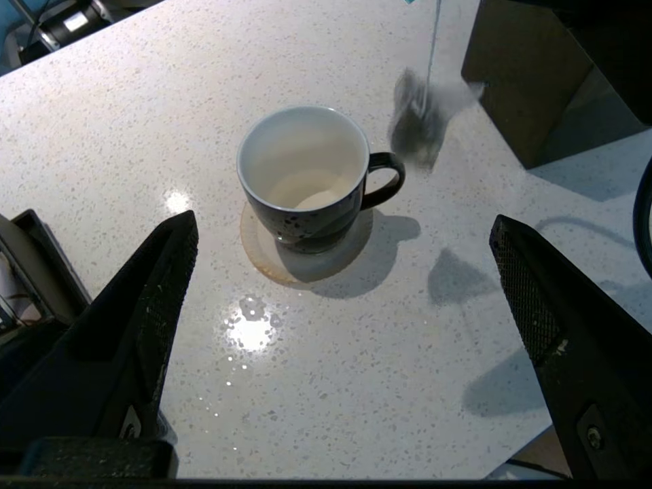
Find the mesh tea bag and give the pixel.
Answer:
(416,128)

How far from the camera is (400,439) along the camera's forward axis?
1.039 feet

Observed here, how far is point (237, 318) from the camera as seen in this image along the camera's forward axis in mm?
359

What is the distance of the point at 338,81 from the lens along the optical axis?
464 mm

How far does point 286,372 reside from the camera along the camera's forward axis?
1.114 feet

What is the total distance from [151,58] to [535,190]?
427 mm

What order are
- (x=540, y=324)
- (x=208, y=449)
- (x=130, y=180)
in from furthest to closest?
(x=130, y=180)
(x=208, y=449)
(x=540, y=324)

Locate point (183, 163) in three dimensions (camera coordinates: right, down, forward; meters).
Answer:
(-0.140, -0.079, 0.429)

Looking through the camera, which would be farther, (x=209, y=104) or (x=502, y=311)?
(x=209, y=104)

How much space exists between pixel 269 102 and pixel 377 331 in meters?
0.262

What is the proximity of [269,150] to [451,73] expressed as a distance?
24.0 centimetres

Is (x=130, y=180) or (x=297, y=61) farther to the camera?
(x=297, y=61)

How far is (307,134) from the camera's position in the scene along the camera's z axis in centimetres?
33.1

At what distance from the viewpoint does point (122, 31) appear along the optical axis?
1.686ft

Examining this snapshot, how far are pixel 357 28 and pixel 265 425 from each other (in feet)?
1.377

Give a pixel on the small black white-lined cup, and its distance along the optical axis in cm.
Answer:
[309,179], 33.9 cm

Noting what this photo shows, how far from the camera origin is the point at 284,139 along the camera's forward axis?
0.329 meters

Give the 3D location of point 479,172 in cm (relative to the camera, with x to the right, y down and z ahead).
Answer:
(14.0, -6.6, 41.1)

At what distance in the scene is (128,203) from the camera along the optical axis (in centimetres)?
41.1
